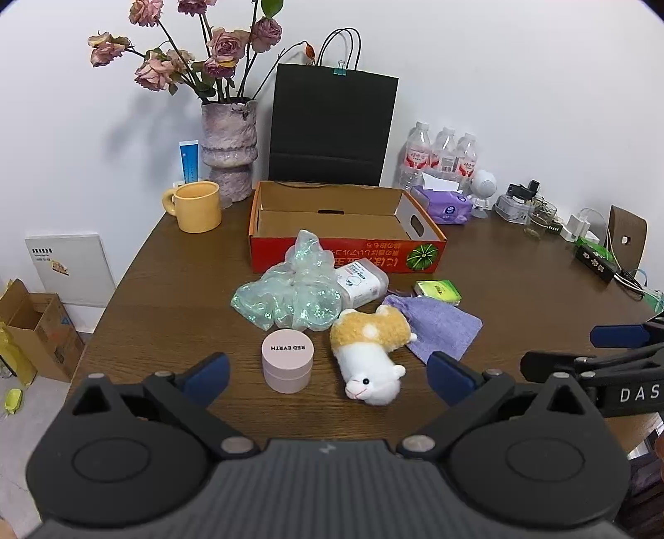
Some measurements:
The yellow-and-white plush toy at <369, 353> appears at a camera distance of 32.8 centimeters.
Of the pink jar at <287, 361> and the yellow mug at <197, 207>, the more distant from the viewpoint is the yellow mug.
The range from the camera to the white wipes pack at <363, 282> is 43.6 centimeters.
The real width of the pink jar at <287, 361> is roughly 5.3 centimeters.
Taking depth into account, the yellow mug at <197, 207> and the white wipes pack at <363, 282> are 34.5 centimeters apart.
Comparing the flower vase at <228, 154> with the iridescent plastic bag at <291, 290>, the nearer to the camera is the iridescent plastic bag.
